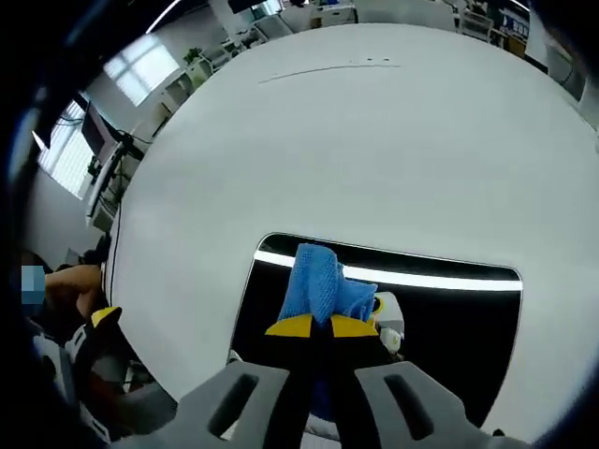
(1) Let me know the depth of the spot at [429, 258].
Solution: The depth is 12.1 centimeters.
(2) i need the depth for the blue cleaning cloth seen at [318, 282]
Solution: Close to 10.7 centimeters.
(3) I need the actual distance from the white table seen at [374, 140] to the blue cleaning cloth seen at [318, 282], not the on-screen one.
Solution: It's about 14.6 centimeters.
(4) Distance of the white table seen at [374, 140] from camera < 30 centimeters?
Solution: yes
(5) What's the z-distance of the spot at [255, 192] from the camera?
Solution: That's 18.9 centimeters.
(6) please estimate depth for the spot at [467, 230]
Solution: I'd estimate 11.9 centimeters.
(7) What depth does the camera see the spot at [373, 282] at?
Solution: I'd say 12.7 centimeters.
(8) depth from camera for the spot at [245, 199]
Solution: The spot at [245, 199] sits about 19.0 centimeters away.
